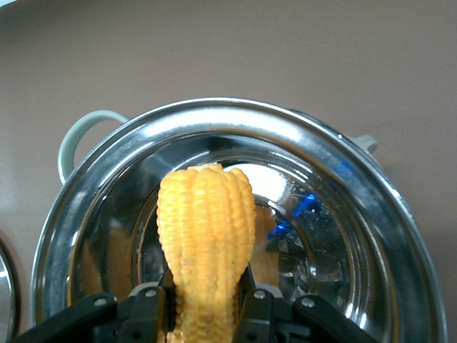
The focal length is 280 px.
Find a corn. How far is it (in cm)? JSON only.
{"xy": [205, 203], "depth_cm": 12.7}
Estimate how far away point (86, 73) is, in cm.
36.4
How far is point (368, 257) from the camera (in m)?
0.161
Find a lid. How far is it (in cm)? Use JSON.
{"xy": [338, 239], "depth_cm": 19.6}
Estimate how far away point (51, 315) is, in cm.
18.4
